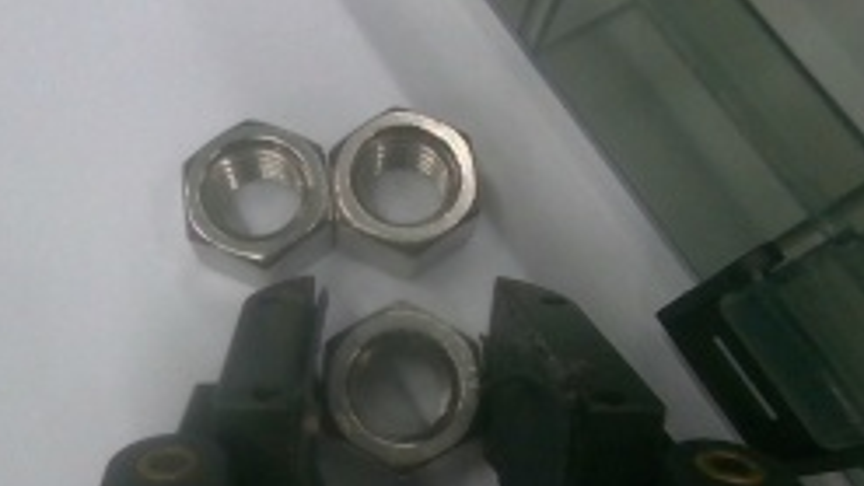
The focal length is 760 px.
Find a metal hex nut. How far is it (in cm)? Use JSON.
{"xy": [404, 330], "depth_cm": 8.9}
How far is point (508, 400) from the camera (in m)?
0.085
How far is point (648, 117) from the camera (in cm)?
10.0
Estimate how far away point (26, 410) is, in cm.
11.1
